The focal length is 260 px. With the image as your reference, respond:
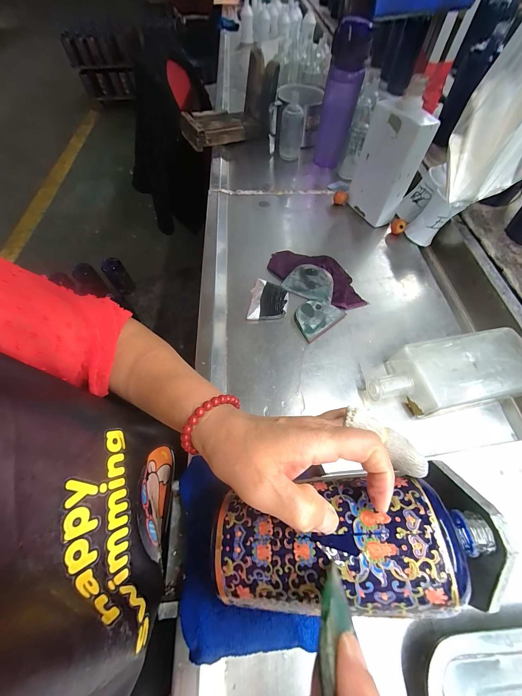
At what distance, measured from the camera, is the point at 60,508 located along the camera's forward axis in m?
0.168

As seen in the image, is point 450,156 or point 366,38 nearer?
point 450,156

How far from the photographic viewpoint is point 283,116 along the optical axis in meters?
0.609

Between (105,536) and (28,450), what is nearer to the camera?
(28,450)

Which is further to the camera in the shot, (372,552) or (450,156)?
(450,156)

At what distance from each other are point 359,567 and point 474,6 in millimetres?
679

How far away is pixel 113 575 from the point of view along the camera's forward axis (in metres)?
0.185

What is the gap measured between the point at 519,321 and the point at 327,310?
27.4 centimetres

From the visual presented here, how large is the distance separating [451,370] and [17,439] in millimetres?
422

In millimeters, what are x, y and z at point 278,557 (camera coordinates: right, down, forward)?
(11, 138, 168)

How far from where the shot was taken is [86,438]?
0.194 meters

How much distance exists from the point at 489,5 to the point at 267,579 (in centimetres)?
96.7

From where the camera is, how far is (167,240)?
1.394 meters

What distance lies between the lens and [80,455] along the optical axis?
18.6cm

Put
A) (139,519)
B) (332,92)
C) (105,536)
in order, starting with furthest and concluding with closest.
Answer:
(332,92)
(139,519)
(105,536)

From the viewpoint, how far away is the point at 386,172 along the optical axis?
46.4 centimetres

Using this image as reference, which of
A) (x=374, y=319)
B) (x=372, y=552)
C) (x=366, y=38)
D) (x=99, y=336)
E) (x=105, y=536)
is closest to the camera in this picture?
(x=372, y=552)

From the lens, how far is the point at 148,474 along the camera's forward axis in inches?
10.49

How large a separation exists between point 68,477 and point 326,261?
16.93 inches

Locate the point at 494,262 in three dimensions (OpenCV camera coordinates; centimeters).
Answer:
(40.4, -14.8, 44.4)

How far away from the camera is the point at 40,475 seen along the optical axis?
16.2 cm

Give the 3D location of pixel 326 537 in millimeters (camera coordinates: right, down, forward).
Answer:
(42, 123, 166)

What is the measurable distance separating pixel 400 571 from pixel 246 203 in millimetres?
638
